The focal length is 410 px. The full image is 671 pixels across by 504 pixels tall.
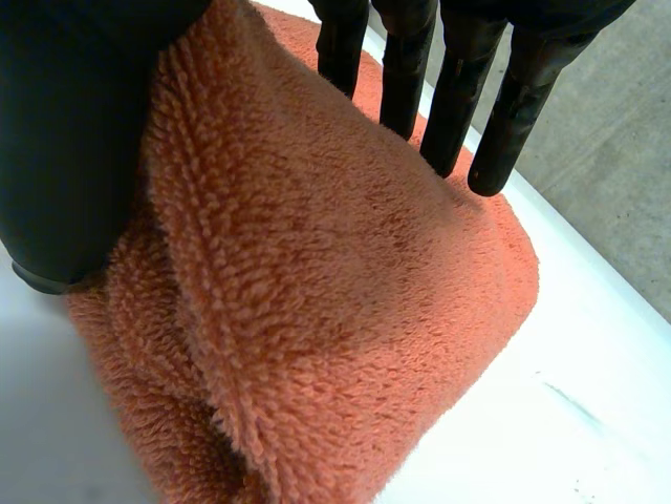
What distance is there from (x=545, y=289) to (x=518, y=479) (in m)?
0.20

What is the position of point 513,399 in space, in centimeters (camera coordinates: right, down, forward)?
(8.2, 6.8, 18.6)

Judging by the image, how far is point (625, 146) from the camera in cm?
61.7

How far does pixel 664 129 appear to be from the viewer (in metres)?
0.59

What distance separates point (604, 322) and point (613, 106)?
1.417 feet

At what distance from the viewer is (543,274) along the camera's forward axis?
347 mm

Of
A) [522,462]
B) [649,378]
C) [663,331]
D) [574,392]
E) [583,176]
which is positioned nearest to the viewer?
[522,462]

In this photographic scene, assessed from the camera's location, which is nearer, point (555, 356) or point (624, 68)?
point (555, 356)

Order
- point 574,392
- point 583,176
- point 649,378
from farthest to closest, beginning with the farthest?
1. point 583,176
2. point 649,378
3. point 574,392

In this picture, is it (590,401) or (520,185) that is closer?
(590,401)

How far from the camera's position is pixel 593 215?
2.114 ft

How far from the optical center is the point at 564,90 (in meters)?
0.67

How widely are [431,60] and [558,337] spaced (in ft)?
2.31

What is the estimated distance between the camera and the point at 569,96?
0.67 m

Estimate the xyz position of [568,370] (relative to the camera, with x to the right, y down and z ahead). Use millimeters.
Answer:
(141, 72, 244)

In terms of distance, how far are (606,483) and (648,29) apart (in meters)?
0.68

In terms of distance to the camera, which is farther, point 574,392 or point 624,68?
point 624,68

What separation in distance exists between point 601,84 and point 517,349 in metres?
0.61

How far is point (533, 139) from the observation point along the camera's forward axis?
27.65 inches

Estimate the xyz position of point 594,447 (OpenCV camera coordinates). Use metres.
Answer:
(0.129, 0.097, 0.200)

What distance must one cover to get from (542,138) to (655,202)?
7.60 inches

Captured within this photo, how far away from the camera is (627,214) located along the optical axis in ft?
2.02

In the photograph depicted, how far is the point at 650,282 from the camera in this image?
1.959 ft
